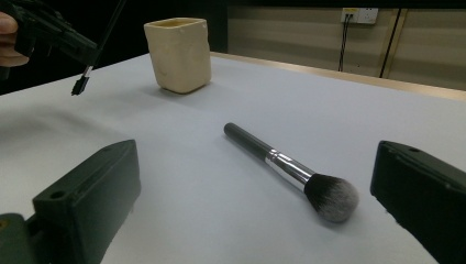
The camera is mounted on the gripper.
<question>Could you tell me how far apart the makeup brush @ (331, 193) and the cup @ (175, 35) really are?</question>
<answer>0.301 metres</answer>
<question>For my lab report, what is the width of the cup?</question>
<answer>0.095 metres</answer>
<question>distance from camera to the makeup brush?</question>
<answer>0.179 metres</answer>
